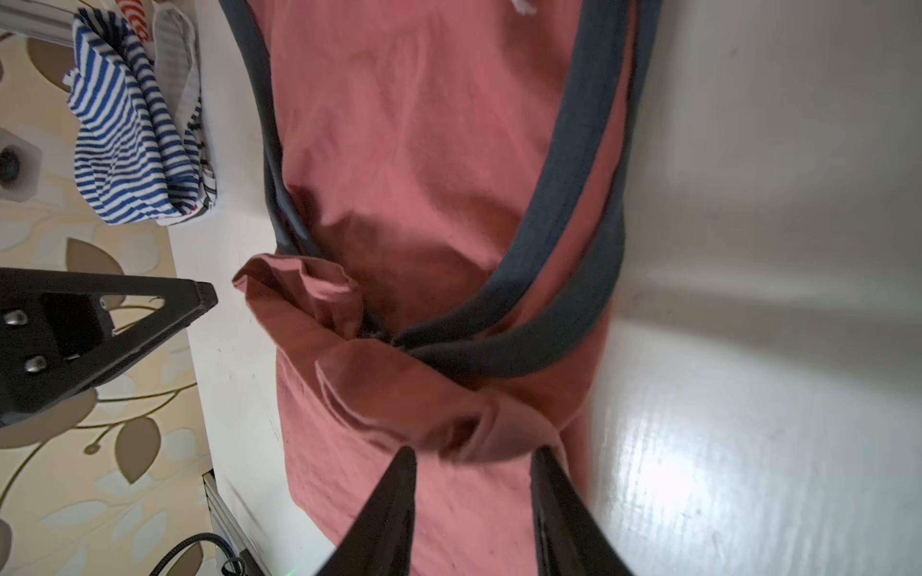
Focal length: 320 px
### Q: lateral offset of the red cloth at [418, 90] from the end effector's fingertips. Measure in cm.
Left: 2.0 centimeters

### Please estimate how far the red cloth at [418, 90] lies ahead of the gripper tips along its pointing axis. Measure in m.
0.090 meters

